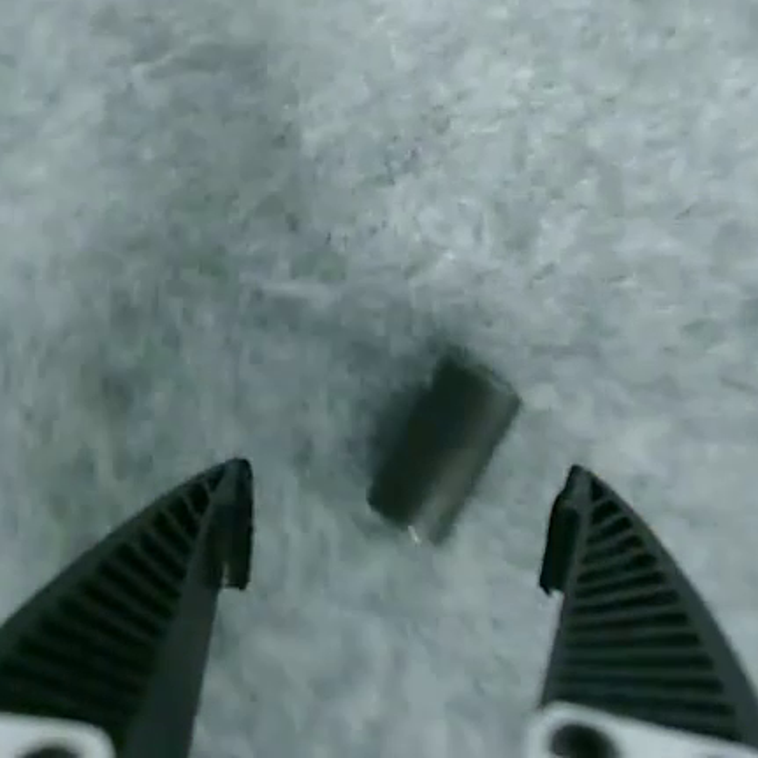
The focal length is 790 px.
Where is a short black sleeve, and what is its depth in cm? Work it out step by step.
Pixel: (440, 442)
Opposite edges: (401, 525), (487, 369)
Size in the image = √((487 - 401)² + (525 - 369)²) = 178 px
True size ≈ 3.4 cm
Depth = focal length × true size / size in the image = 790 × 3.4 / 178 = 15.1 cm
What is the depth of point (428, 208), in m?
0.18
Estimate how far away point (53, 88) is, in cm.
21.0
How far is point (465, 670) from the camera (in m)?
0.15
